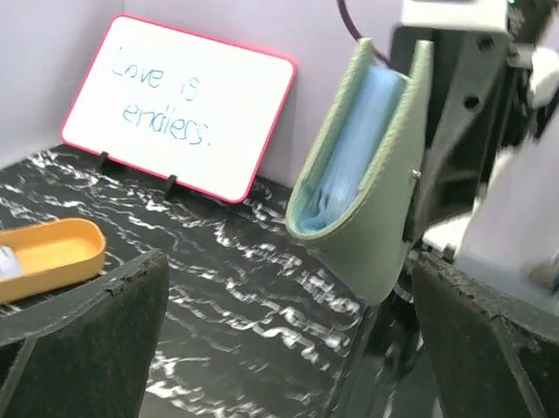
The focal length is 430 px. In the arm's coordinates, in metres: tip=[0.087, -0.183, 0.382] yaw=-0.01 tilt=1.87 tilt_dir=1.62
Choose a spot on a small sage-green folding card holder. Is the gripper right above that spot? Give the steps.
Small sage-green folding card holder: at (357, 246)
Where the gripper would land: (289, 259)
Error right in the picture ≈ 0.020 m
Error up in the picture ≈ -0.004 m
Picture right, in the arm's axes = (cos(yaw), sin(yaw)) = (cos(-0.01), sin(-0.01)) = (1.000, -0.010)
Picture up, in the arm's axes = (-sin(yaw), cos(yaw)) = (0.010, 1.000)
Move = error right · picture right + error up · picture up = 0.020 · (1.000, -0.010) + (-0.004) · (0.010, 1.000) = (0.020, -0.004) m
New position = tip + move = (0.087, -0.183) + (0.020, -0.004) = (0.107, -0.187) m
Length of the move = √(0.020² + (-0.004)²) = 0.02040 m
Lined up (within 0.02 m)? 0.02040 ≥ 0.02, so no
